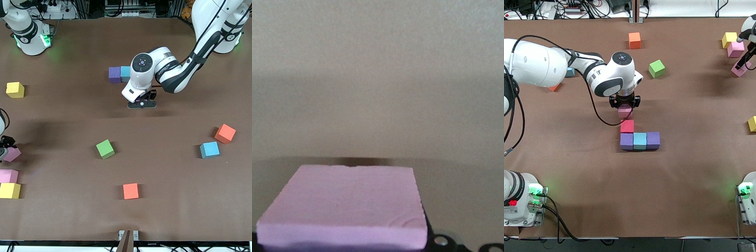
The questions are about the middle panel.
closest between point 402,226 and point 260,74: point 402,226
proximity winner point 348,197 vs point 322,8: point 348,197
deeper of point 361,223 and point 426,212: point 426,212
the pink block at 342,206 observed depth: 11.8 cm
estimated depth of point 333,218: 11.0 cm
